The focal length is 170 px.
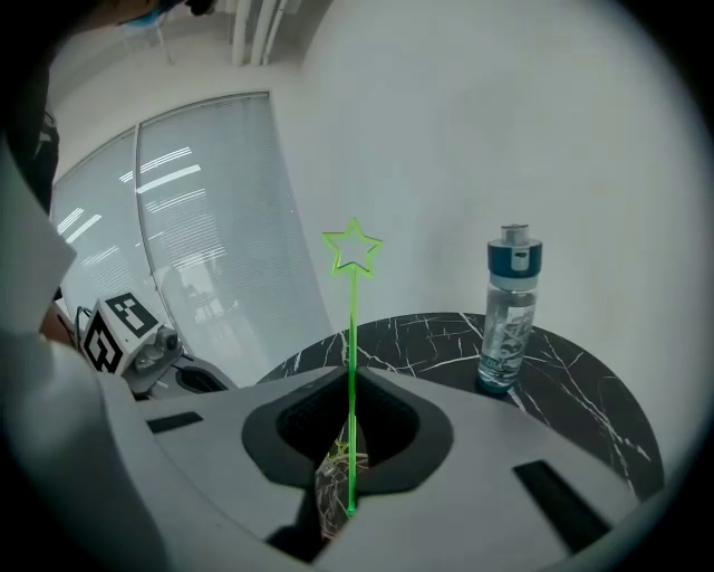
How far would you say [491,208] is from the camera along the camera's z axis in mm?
380

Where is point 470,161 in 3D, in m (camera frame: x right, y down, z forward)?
(0.335, -0.359, 0.371)

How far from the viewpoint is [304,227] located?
1.189 meters

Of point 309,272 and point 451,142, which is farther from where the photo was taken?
point 309,272

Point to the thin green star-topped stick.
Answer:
(353,308)

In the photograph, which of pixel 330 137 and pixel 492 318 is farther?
pixel 330 137

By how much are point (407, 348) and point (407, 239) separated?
1.424 ft

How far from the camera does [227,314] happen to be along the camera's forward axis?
39.38 inches

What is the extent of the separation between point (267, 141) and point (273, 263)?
2.989ft

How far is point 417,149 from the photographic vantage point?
0.477 m

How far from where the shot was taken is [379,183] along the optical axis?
643 mm

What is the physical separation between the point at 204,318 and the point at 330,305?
3.093 ft

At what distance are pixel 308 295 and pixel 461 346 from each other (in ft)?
3.724

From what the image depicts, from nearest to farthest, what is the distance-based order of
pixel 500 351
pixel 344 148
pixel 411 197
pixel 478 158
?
pixel 500 351
pixel 478 158
pixel 411 197
pixel 344 148

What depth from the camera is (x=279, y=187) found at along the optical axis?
1.043 metres

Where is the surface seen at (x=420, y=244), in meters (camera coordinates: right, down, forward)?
(0.249, -0.155, 0.617)

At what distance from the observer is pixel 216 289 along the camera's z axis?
94.8cm

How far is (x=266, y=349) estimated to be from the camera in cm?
116.2
